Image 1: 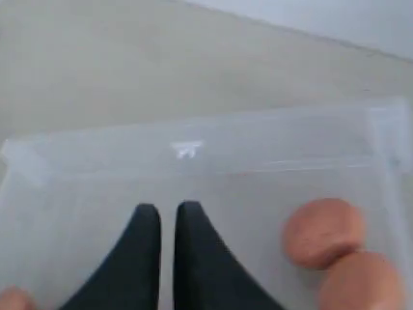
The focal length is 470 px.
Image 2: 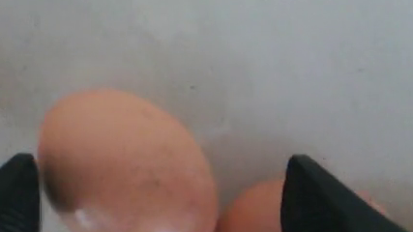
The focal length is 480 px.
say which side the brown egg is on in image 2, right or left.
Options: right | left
left
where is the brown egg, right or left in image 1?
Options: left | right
right
